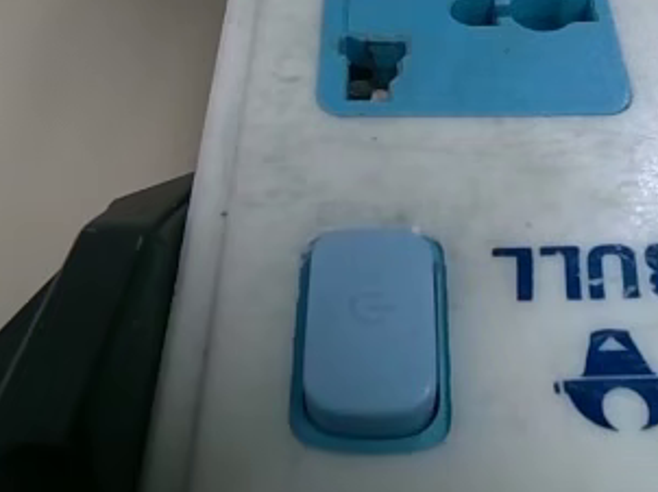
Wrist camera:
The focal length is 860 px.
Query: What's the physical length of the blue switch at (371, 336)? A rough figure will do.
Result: 2 cm
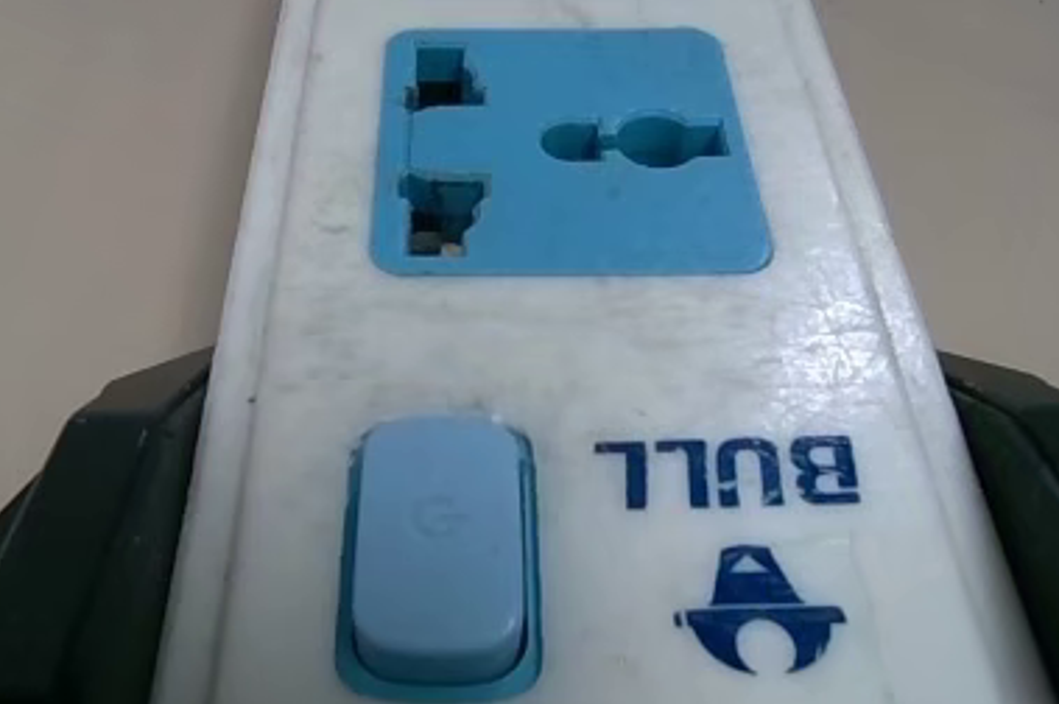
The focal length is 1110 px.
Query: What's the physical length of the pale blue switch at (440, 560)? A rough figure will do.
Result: 2 cm
